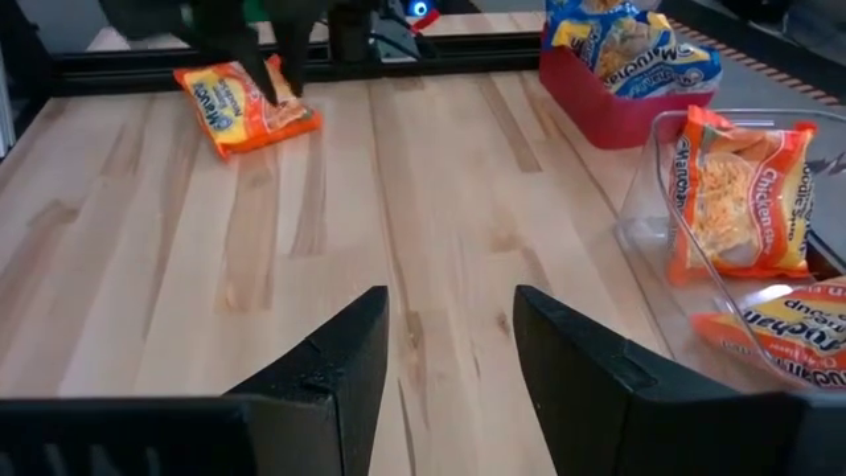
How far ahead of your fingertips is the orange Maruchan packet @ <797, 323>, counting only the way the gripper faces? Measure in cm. Roughly 14.1 cm ahead of the tips.
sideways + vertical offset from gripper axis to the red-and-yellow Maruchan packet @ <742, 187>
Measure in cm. Go 23.9 cm right and 2.5 cm down.
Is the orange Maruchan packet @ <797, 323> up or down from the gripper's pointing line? The gripper should go down.
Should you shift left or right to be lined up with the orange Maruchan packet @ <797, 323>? Hmm, right.
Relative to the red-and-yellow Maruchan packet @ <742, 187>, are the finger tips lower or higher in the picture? The finger tips are lower in the picture.
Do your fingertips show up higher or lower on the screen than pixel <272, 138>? The fingertips are lower in the camera image.
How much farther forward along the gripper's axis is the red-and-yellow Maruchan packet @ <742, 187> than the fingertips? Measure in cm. Approximately 22.9 cm.
